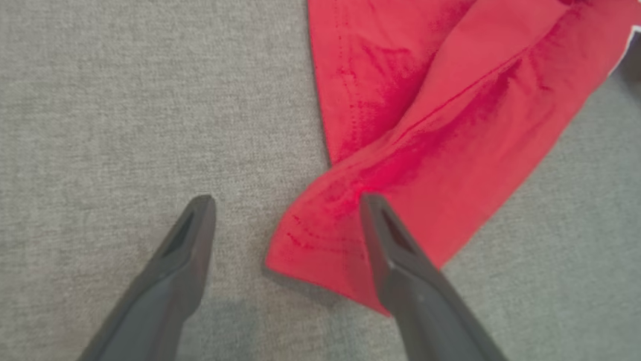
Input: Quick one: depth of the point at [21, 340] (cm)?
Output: 9.0 centimetres.
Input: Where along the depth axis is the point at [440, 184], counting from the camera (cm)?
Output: 13.0 centimetres.
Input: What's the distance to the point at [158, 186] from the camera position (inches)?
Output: 4.5 inches.
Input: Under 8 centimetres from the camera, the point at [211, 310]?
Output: No.
